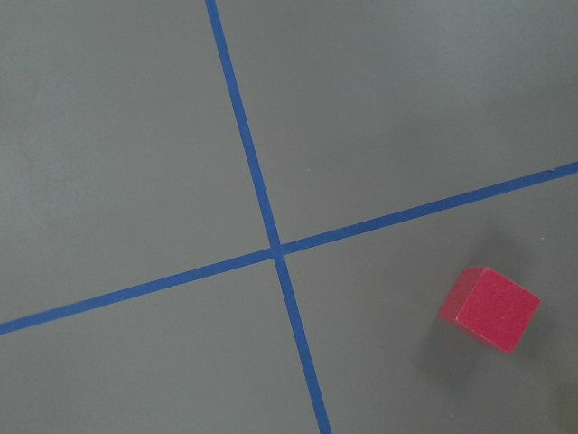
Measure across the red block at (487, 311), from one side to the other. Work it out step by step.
Real span ≈ 5.4 cm
Opposite edges: (473, 336), (507, 278)
Apparent span = √((507 − 473)² + (336 − 278)²) = 67 px
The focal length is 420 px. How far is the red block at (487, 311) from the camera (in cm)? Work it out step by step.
Distance = focal length × real span / apparent span = 420 × 5.4 / 67 = 33.9 cm
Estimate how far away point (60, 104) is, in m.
0.42
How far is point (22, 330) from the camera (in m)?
0.39
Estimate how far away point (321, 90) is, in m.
0.41
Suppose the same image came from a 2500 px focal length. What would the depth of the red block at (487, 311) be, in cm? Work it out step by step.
Distance = focal length × real span / apparent span = 2500 × 5.4 / 67 = 201.5 cm
